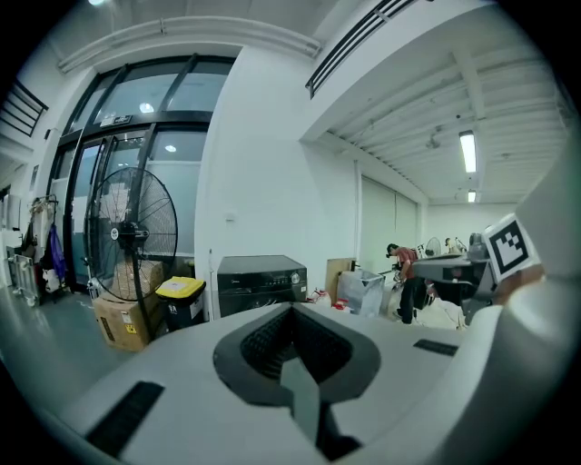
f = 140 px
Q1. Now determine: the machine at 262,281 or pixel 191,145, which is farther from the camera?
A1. My answer is pixel 191,145.

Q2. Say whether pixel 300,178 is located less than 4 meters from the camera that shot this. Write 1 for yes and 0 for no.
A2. 1

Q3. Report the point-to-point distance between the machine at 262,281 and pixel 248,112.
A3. The distance is about 2.01 meters.

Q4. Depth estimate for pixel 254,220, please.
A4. Depth: 1.53 meters.

